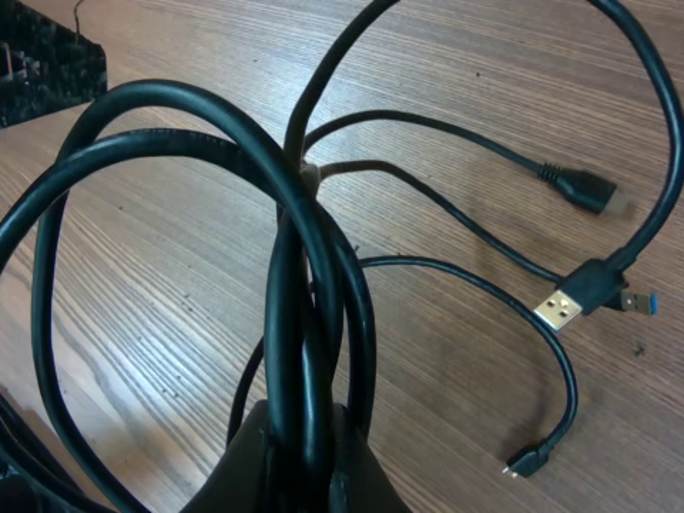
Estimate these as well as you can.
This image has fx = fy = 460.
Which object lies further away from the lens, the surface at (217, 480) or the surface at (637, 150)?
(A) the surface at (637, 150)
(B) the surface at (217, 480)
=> A
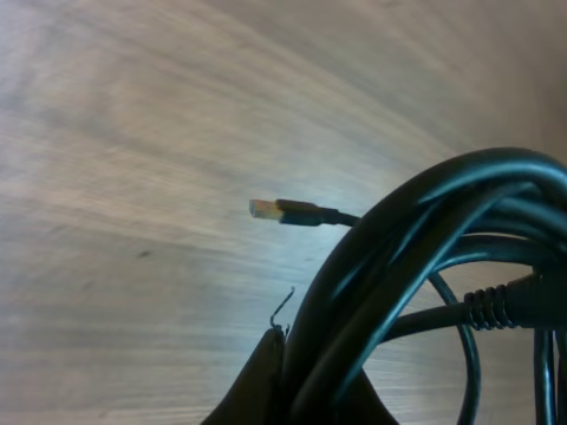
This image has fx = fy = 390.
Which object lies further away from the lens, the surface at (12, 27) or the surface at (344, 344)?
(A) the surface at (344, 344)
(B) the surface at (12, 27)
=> B
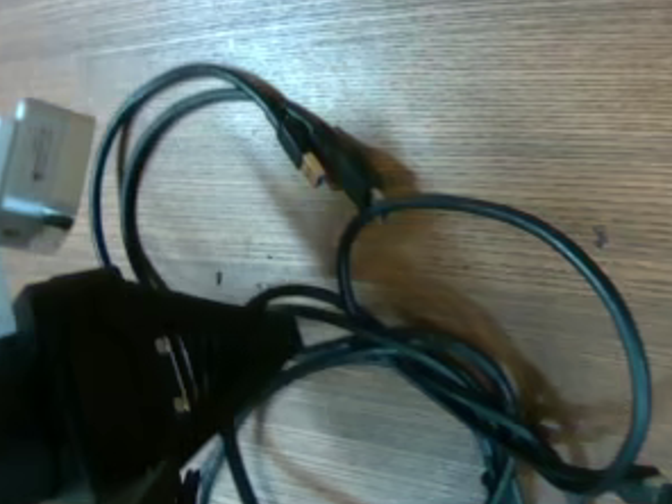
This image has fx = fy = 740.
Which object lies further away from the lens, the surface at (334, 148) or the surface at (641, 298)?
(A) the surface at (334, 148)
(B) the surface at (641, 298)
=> A
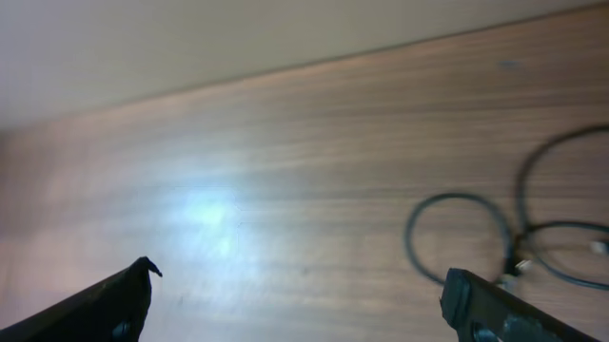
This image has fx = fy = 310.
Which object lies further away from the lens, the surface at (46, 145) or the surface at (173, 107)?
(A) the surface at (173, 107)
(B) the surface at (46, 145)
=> B
